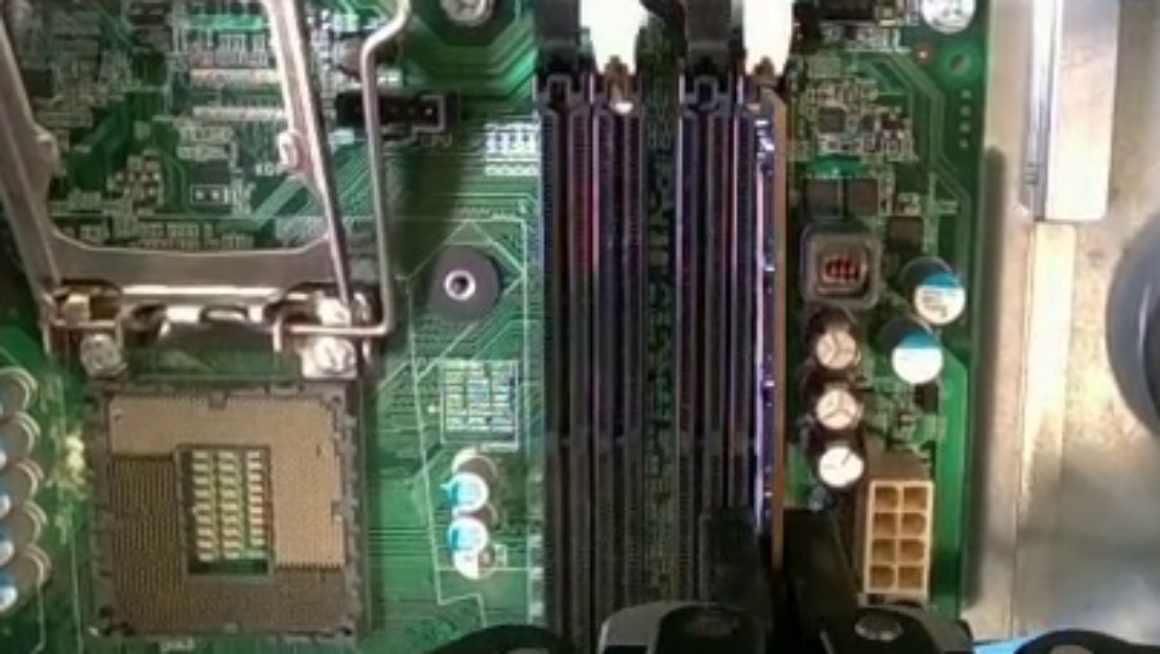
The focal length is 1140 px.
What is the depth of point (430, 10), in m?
0.169
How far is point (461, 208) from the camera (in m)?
0.174
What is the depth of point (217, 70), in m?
0.170
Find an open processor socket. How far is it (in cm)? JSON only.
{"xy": [225, 496], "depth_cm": 17.9}
